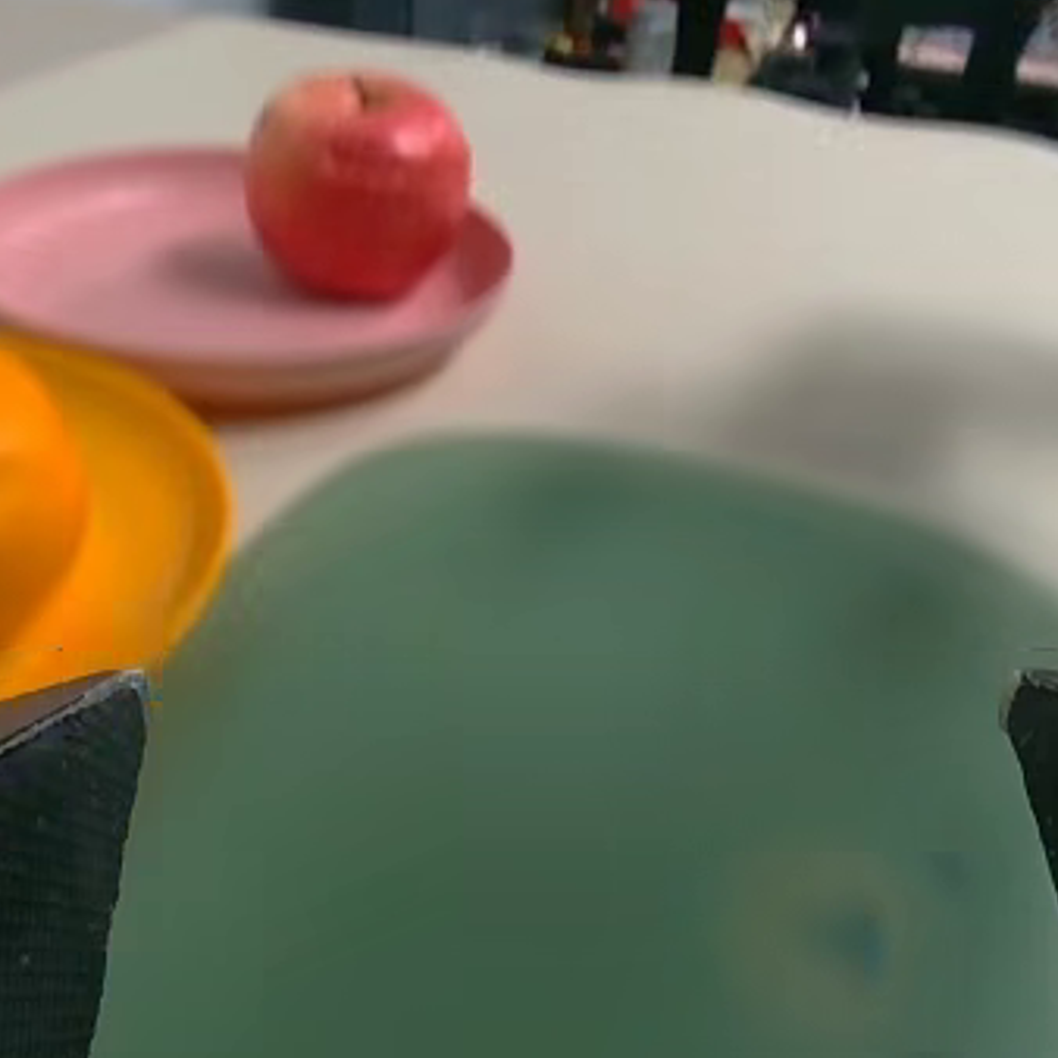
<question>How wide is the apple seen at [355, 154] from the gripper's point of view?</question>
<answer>My estimate is 3 inches.</answer>
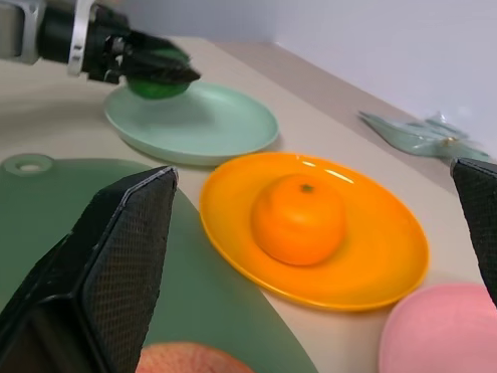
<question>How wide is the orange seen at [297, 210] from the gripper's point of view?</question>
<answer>My estimate is 3 inches.</answer>
